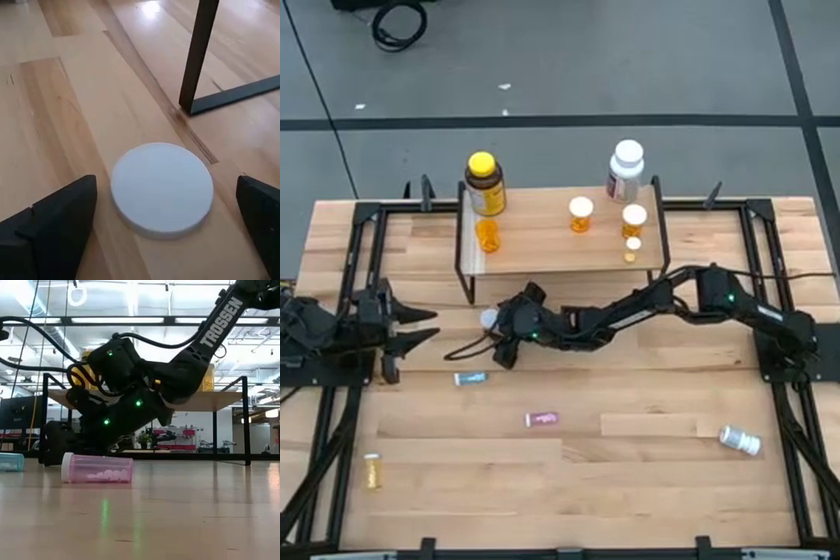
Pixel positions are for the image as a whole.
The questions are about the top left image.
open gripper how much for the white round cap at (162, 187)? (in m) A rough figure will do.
0.05 m
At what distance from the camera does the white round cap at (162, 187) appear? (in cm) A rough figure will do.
11 cm
